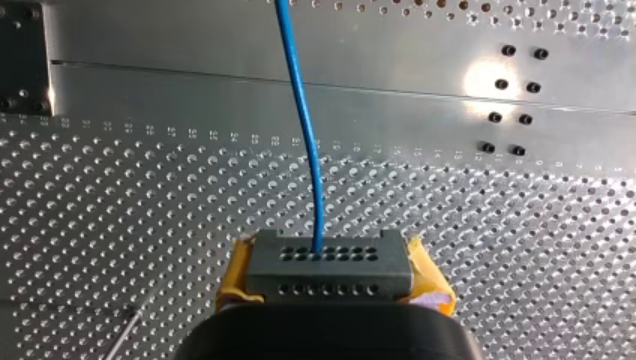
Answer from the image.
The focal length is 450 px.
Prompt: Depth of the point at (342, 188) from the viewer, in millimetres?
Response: 453

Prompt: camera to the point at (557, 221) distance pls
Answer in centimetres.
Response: 46.5

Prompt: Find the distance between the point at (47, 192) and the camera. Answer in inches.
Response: 17.8

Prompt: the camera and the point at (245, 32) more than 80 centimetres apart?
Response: Nope.

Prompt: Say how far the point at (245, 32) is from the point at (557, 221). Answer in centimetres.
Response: 36.0

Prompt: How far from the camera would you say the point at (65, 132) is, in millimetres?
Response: 434

